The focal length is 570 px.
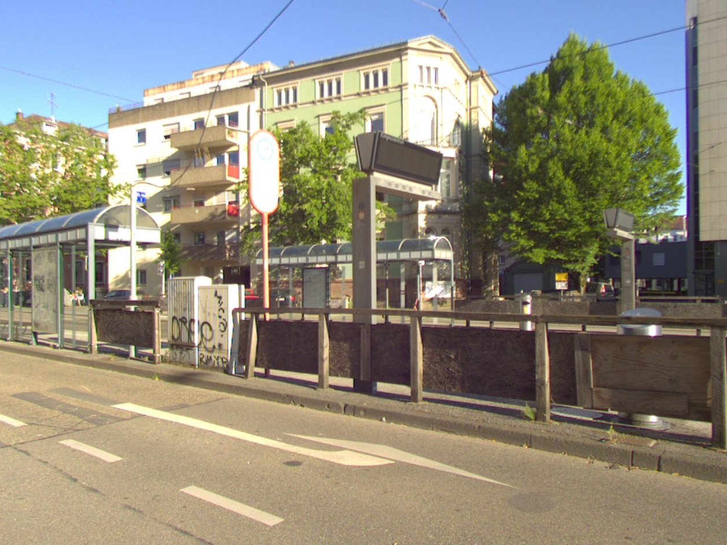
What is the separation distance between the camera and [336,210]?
1181 inches

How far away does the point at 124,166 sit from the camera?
45.8 metres

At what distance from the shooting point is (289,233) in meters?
36.2

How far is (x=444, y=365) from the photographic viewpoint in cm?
632

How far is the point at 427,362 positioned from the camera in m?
6.49

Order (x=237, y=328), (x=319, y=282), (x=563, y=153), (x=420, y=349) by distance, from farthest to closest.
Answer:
1. (x=563, y=153)
2. (x=319, y=282)
3. (x=237, y=328)
4. (x=420, y=349)

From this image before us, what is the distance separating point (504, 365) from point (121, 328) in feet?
24.5

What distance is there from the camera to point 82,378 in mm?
8855

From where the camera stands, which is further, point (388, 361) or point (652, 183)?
point (652, 183)

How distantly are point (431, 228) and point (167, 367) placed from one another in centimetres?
2716

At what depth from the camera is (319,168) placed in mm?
32396

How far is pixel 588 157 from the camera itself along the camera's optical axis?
94.0ft

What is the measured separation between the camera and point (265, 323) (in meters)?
8.16

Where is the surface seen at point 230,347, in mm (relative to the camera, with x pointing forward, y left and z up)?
(8577, 2025, -1112)

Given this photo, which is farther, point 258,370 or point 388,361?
point 258,370

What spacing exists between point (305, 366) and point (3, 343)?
32.2ft

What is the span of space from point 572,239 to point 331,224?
13.2 meters

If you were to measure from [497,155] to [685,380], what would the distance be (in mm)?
30274

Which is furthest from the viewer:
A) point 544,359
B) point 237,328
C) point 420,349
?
point 237,328

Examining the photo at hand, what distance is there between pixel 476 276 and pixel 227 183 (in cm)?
1877

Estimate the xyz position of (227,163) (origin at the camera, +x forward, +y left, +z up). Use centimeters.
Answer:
(4175, 1003, 779)

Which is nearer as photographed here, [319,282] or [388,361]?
[388,361]

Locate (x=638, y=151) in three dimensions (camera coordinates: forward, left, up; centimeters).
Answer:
(3171, -1457, 624)
